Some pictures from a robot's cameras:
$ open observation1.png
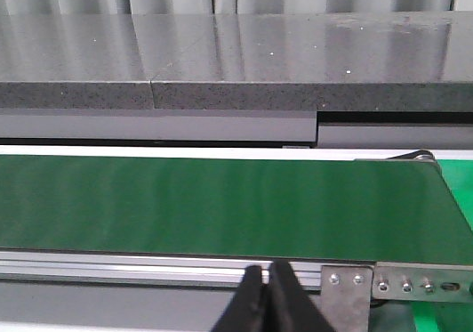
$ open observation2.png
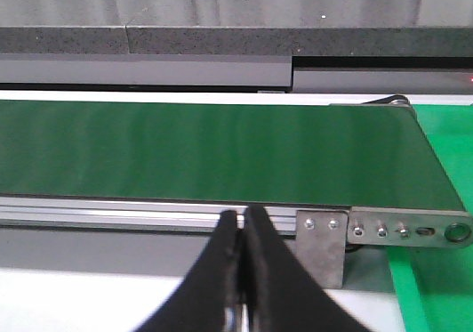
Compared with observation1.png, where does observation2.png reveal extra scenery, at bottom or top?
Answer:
Bottom
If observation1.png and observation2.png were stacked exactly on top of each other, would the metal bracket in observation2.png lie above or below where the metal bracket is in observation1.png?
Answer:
Above
